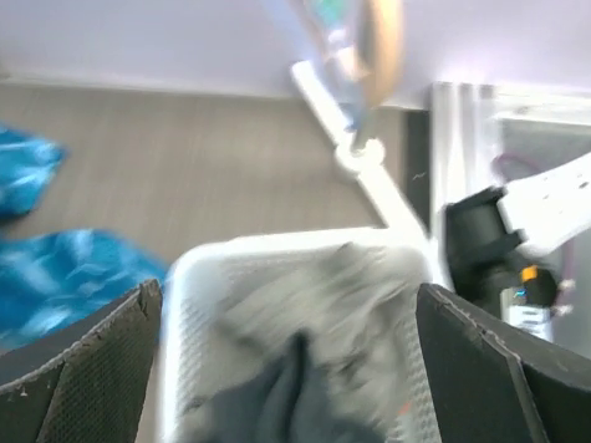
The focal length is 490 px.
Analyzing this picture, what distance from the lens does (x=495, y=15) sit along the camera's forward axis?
24.16 inches

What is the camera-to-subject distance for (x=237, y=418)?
0.373 metres

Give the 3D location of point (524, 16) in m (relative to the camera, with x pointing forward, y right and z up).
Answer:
(0.610, 0.288, 0.258)

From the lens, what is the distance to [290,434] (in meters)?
0.351

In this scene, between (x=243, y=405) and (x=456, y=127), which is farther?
(x=456, y=127)

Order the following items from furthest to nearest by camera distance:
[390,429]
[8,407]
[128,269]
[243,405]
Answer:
[128,269] → [390,429] → [243,405] → [8,407]

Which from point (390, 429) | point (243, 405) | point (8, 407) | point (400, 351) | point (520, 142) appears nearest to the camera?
point (8, 407)

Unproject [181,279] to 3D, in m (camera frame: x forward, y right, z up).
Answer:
(0.474, -0.111, -0.056)

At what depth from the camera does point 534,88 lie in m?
0.701

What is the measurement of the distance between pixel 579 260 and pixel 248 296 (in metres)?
0.410

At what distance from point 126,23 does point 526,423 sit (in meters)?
0.747

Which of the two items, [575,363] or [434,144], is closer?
[575,363]

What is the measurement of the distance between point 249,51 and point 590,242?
52.0 cm

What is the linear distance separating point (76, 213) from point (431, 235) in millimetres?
459

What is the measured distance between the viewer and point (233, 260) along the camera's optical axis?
0.497 meters

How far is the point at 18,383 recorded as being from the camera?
0.074 m

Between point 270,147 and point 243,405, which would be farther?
point 270,147

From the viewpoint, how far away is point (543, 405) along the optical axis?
7.1 cm

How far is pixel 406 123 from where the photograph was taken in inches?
27.70

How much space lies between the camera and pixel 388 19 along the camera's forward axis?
207 mm

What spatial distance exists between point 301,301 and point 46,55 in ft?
2.017

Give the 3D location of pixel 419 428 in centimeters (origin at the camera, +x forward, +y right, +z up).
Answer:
(47.2, 12.2, -20.4)

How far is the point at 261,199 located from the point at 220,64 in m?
0.238
